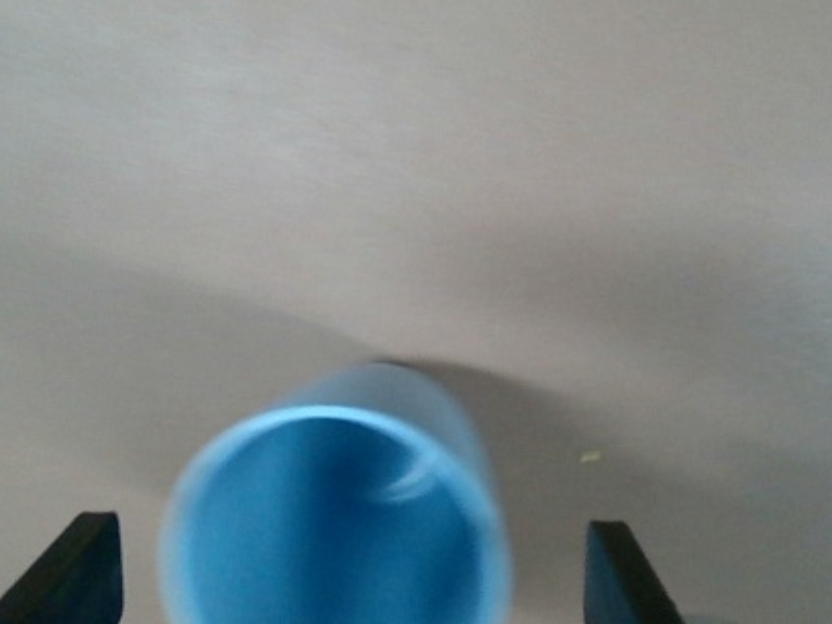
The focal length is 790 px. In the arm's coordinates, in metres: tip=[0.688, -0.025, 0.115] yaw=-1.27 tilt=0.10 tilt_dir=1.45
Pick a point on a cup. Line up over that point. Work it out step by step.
Cup: pixel (337, 561)
Spot straight below the gripper: (406, 422)
Gap right in the picture ≈ -0.020 m
Gap up in the picture ≈ -0.036 m
Picture right, in the arm's axes = (cos(yaw), sin(yaw)) = (cos(-1.27), sin(-1.27)) = (0.296, -0.955)
Picture up, in the arm's axes = (-sin(yaw), cos(yaw)) = (0.955, 0.296)
Move = gap right · picture right + gap up · picture up = -0.020 · (0.296, -0.955) + (-0.036) · (0.955, 0.296) = (-0.040, 0.008) m
New position = tip + move = (0.688, -0.025) + (-0.040, 0.008) = (0.648, -0.017) m
Distance to move = √((-0.040)² + 0.008²) = 0.041 m
Lined up to begin with (within 0.02 m)? 0.041 ≥ 0.02, so no
